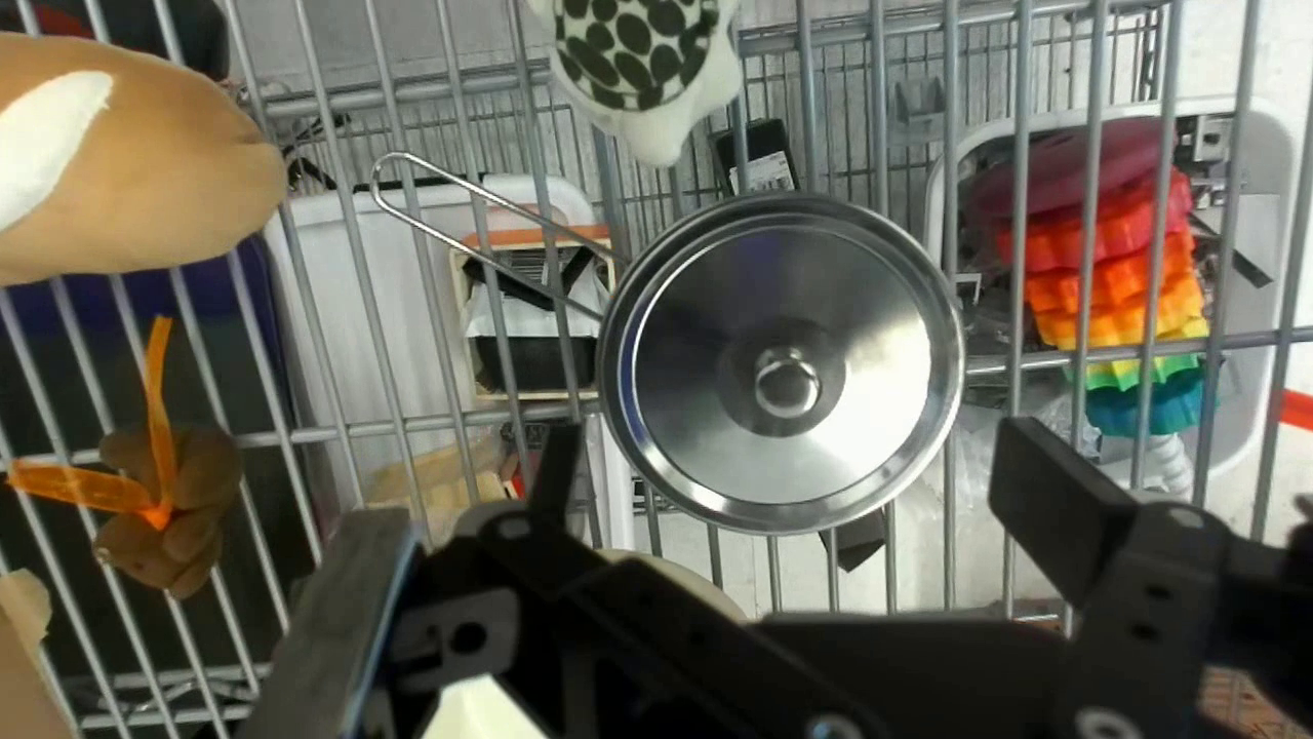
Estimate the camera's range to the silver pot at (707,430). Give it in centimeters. The silver pot at (707,430) sits about 21 cm away.
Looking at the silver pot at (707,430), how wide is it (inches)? 4 in wide.
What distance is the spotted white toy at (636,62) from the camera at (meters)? Roughly 0.19 m.
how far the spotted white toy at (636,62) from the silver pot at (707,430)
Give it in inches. Best guess: 4 in.
